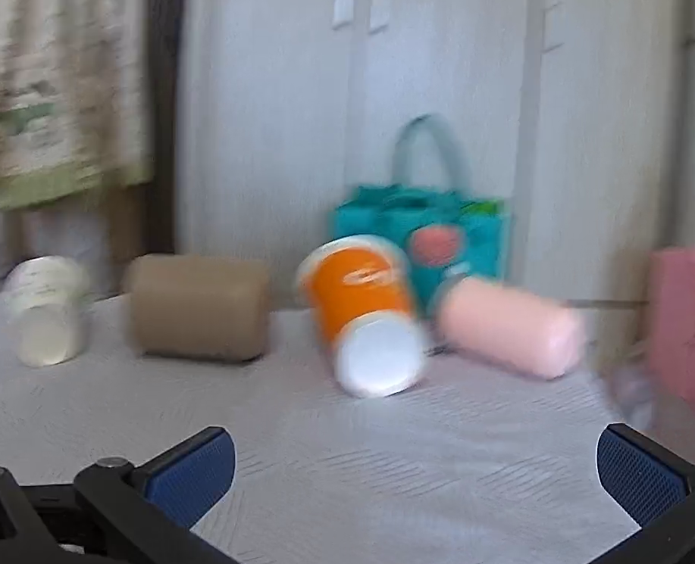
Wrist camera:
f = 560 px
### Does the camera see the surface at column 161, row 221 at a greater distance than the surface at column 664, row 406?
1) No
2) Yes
2)

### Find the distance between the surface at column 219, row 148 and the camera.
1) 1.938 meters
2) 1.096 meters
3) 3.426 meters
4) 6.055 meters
2)

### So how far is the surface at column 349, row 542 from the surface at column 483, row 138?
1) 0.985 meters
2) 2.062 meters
1)

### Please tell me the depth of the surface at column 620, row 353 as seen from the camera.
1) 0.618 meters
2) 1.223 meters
2)

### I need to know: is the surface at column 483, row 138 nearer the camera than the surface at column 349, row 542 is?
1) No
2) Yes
1)

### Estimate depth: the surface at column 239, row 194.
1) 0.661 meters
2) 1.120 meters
2)

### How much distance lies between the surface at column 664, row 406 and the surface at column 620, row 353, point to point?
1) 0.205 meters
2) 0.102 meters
1)

